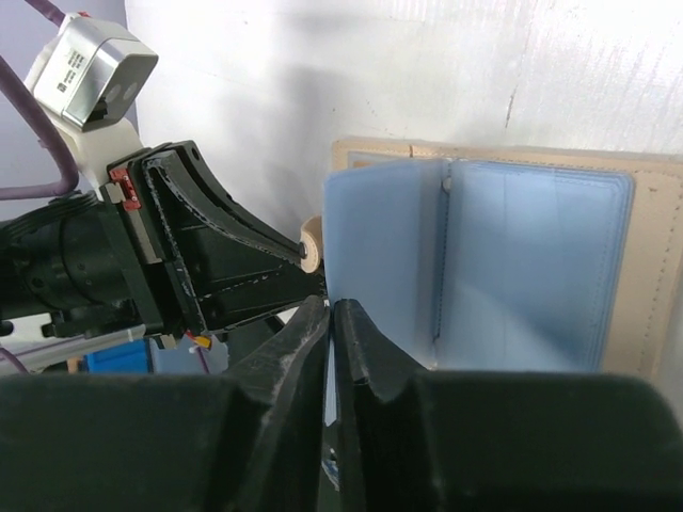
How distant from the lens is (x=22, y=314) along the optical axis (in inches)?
9.20

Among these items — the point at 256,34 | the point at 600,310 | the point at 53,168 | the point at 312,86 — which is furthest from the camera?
the point at 53,168

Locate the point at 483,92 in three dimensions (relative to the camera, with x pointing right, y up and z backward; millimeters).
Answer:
(54, 60, -155)

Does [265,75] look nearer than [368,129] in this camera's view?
No

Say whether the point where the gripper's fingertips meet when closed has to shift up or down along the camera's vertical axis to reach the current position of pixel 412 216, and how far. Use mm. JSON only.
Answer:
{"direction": "up", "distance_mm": 33}

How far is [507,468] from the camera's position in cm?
3.0

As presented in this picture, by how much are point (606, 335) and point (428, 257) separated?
2.62 inches

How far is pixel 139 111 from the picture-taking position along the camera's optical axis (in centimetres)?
58.9

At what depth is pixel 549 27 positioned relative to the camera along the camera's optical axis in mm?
132

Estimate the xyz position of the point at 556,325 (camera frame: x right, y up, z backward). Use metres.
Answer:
(0.074, -0.025, -0.141)

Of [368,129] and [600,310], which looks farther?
[368,129]

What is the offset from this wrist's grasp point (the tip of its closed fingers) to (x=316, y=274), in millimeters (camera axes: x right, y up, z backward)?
(-10, 6, -86)

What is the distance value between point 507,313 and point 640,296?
0.042 m

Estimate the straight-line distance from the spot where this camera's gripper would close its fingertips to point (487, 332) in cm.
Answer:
6.3

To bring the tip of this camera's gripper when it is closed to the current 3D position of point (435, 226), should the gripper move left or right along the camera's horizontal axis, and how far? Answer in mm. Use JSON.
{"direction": "right", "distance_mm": 42}

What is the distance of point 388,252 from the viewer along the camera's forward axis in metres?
0.156

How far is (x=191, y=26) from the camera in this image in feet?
1.214

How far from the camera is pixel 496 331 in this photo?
0.523ft

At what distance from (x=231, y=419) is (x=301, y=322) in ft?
0.256

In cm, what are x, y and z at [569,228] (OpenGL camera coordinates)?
(7.4, 0.8, -13.4)

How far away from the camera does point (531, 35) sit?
13.7 cm

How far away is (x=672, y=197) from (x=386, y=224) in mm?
84

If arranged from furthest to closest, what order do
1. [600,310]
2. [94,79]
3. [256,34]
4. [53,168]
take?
[53,168] > [256,34] > [94,79] > [600,310]

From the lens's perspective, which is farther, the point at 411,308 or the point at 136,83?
the point at 136,83

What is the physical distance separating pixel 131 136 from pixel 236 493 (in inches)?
9.08

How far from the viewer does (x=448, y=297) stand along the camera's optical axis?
0.176 meters
